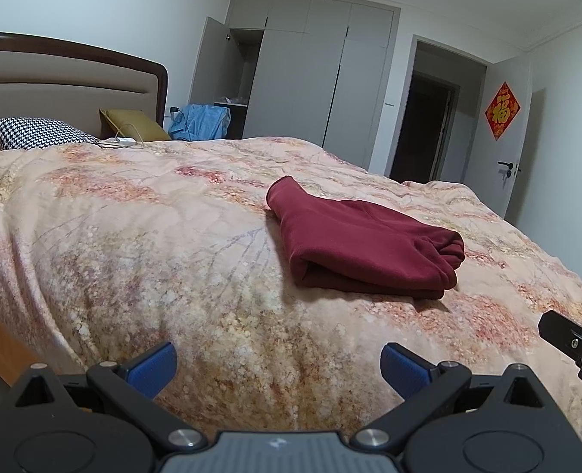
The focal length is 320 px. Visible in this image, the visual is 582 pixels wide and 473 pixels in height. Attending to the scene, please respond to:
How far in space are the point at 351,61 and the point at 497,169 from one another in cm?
170.9

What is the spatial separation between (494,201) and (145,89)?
112.16 inches

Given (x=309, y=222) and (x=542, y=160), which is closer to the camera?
(x=309, y=222)

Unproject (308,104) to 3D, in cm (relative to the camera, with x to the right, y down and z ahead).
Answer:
(17.9, -132.8, 302.3)

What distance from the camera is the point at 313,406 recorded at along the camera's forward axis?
0.224 meters

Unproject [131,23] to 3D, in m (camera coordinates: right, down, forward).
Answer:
(-1.138, -1.606, 1.753)

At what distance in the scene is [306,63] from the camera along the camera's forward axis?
114.41 inches

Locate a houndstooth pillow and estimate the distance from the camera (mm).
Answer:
[38,133], 882 mm

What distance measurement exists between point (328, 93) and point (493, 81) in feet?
5.594

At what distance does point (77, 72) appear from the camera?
4.190ft

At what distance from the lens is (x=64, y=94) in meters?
1.237

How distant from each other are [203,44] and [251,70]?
1.008 metres

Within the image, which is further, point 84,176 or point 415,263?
point 84,176

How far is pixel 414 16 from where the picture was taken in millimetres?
2542

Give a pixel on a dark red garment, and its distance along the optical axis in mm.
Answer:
(366, 245), 359 mm

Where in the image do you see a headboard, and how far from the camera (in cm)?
[38,94], 107.3 cm

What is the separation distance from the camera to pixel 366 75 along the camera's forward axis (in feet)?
9.320

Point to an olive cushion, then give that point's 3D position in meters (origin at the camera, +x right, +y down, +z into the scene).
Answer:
(133, 124), at (-0.902, -0.672, 1.627)

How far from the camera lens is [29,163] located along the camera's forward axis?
502 mm

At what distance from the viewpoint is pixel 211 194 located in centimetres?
54.3

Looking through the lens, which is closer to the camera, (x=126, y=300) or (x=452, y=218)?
(x=126, y=300)
